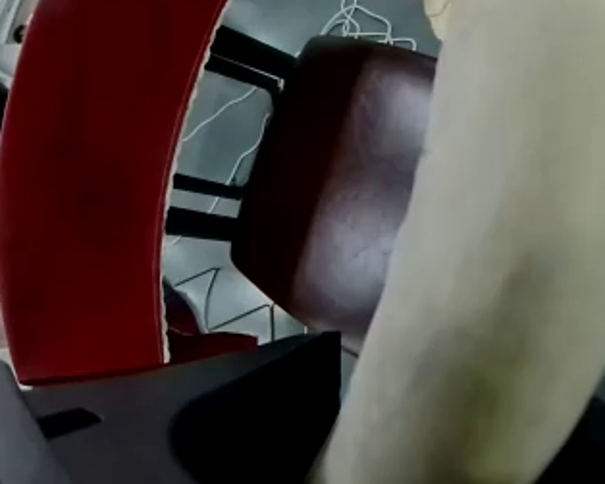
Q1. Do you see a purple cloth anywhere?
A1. No.

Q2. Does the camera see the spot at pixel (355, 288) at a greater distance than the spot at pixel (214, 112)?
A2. No.

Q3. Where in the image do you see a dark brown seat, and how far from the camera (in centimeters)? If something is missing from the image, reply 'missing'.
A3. (345, 182), 35.9 centimeters

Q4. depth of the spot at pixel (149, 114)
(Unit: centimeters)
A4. 32.5 centimeters.

